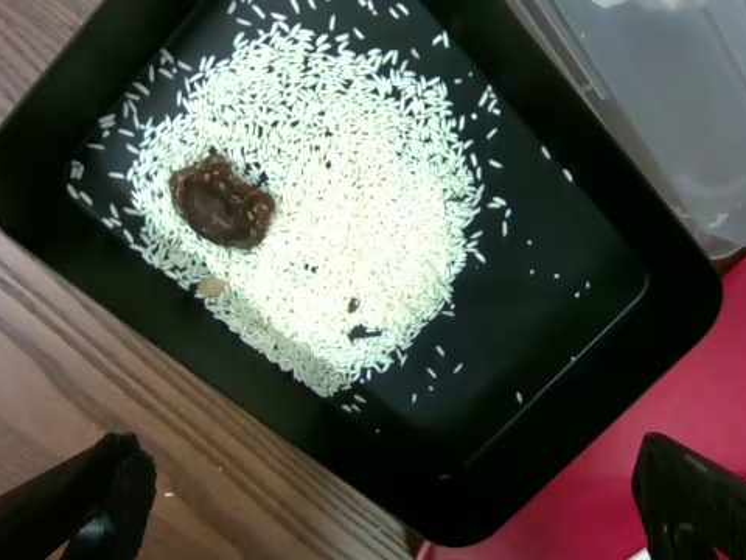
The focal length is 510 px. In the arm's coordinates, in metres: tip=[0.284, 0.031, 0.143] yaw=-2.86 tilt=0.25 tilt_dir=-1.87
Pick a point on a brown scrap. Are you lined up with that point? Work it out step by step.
Brown scrap: at (221, 203)
Spot straight below the gripper: (348, 275)
Error right in the picture ≈ -0.051 m
Error up in the picture ≈ 0.037 m
Picture right, in the arm's axes = (cos(yaw), sin(yaw)) = (cos(-2.86), sin(-2.86)) = (-0.961, -0.278)
Picture up, in the arm's axes = (-sin(yaw), cos(yaw)) = (0.278, -0.961)
Move = error right × picture right + error up × picture up = -0.051 × (-0.961, -0.278) + 0.037 × (0.278, -0.961) = (0.059, -0.021) m
Goal = tip + move = (0.284, 0.031) + (0.059, -0.021) = (0.343, 0.010) m
Length of the move = √(0.059² + (-0.021)²) = 0.063 m
Lined up (within 0.02 m)? 0.063 ≥ 0.02, so no
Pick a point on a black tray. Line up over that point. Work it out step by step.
Black tray: at (627, 296)
Spot straight below the gripper: (348, 275)
Error right in the picture ≈ 0.147 m
Error up in the picture ≈ -0.014 m
Picture right, in the arm's axes = (cos(yaw), sin(yaw)) = (cos(-2.86), sin(-2.86)) = (-0.961, -0.278)
Picture up, in the arm's axes = (-sin(yaw), cos(yaw)) = (0.278, -0.961)
Move = error right × picture right + error up × picture up = 0.147 × (-0.961, -0.278) + (-0.014) × (0.278, -0.961) = (-0.145, -0.027) m
Goal = tip + move = (0.284, 0.031) + (-0.145, -0.027) = (0.139, 0.004) m
Length of the move = √((-0.145)² + (-0.027)²) = 0.147 m
Lined up before moving (within 0.02 m)? 0.147 ≥ 0.02, so no
